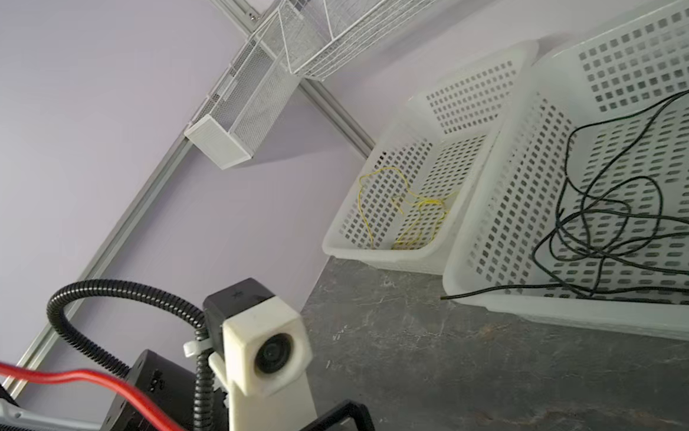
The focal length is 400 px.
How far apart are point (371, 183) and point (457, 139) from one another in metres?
0.175

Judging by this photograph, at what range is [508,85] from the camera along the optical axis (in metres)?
0.684

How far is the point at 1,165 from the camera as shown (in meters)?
0.583

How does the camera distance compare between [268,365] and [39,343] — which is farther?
[39,343]

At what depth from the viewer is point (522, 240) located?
0.507 m

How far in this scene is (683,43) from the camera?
0.500 meters

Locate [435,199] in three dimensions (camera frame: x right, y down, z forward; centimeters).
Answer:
(14.8, -2.1, 72.6)

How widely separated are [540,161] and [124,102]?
2.243ft

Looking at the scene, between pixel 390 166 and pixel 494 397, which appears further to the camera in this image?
pixel 390 166

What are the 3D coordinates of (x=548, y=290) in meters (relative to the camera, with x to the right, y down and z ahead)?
(0.220, 0.082, 0.484)

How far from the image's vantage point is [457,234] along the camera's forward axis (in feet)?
1.582

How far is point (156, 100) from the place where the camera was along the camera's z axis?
74.7 cm

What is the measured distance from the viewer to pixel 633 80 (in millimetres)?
543

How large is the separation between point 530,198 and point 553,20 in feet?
0.856

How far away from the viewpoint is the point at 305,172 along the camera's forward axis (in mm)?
940

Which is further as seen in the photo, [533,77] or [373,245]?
[373,245]

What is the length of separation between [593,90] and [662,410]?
14.29 inches
